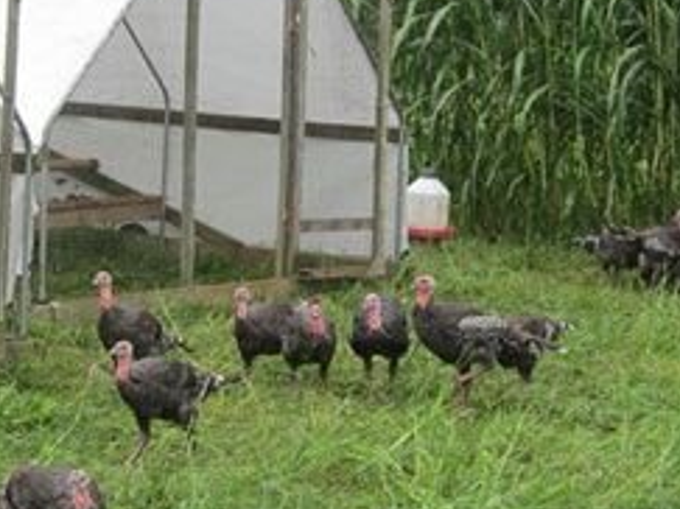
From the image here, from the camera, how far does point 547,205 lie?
1232 centimetres

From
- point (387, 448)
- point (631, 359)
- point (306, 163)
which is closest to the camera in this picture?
point (387, 448)

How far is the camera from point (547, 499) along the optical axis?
697cm

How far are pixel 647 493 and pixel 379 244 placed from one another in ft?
13.8

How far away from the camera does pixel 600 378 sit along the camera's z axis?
29.0 feet

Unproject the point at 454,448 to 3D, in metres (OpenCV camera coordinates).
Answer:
(0.36, 0.61, 7.45)

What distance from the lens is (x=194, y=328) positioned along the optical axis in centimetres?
990

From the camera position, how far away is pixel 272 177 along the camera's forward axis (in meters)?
11.0

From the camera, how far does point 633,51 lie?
11628mm

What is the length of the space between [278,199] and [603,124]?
1981mm

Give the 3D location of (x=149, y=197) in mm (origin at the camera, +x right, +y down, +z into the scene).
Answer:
(-885, -267, 11098)

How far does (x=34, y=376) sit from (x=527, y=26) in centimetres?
444

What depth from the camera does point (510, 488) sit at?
704cm

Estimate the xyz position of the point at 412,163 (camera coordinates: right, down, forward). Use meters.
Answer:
(0.38, -0.48, 12.58)

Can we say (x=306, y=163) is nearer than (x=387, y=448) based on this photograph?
No

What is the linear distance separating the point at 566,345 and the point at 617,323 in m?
0.57

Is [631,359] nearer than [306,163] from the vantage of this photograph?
Yes

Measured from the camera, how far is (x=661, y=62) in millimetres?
11787

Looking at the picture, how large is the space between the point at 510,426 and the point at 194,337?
2151 mm

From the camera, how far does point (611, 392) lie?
8592 mm

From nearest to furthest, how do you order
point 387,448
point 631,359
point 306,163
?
1. point 387,448
2. point 631,359
3. point 306,163

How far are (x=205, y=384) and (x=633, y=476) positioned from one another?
137 centimetres

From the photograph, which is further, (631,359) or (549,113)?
(549,113)
